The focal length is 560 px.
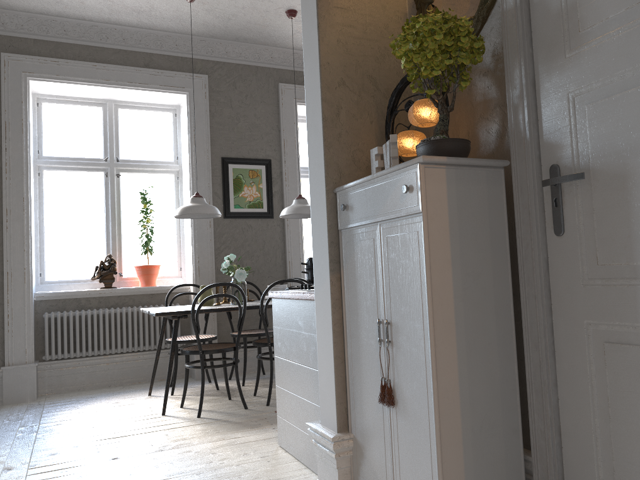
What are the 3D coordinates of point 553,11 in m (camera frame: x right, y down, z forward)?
(0.74, -0.73, 1.74)

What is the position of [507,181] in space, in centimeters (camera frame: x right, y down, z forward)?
(68, -21, 198)

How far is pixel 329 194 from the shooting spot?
2.33m

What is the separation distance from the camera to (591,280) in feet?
5.36

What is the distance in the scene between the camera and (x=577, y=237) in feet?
5.49

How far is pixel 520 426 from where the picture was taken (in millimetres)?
1822

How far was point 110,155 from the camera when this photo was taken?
5572 mm

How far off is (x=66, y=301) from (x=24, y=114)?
1677mm

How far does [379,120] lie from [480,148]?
52cm

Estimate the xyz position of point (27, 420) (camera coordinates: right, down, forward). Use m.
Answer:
(-2.09, 1.29, 4.09)

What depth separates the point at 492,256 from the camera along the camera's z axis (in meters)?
1.83

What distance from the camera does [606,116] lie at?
1573 mm

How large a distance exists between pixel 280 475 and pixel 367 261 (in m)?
1.22

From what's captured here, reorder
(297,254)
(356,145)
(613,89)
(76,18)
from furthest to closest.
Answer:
(297,254) > (76,18) > (356,145) > (613,89)

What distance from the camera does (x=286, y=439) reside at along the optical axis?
9.77 feet

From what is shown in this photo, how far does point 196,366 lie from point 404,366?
8.01 feet

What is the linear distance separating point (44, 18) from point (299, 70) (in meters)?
2.43

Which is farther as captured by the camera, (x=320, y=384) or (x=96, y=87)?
(x=96, y=87)

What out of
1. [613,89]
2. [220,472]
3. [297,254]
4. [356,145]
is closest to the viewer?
[613,89]

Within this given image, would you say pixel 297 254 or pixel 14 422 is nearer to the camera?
pixel 14 422

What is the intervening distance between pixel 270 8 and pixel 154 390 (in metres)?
3.51

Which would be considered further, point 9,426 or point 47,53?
point 47,53

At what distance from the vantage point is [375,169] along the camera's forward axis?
223 centimetres
